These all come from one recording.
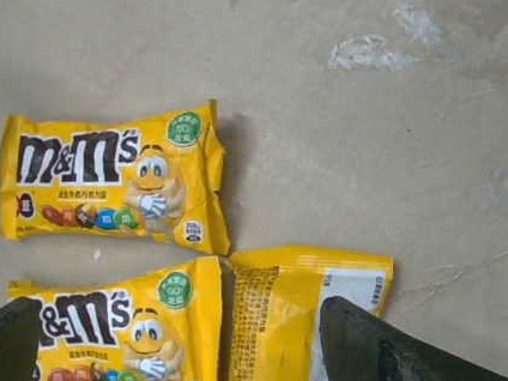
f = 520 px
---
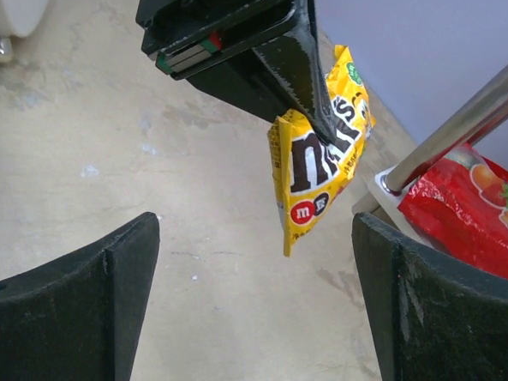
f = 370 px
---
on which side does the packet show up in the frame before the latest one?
Left.

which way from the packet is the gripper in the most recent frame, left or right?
Left.

